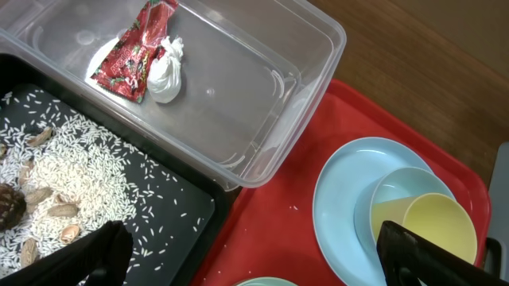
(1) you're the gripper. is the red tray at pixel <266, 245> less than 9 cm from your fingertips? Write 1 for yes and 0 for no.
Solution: 0
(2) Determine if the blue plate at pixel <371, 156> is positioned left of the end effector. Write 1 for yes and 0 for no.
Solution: 0
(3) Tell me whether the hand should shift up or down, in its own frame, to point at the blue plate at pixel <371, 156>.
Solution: Go down.
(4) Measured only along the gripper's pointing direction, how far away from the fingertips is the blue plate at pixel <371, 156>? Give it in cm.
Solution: Roughly 22.2 cm ahead of the tips.
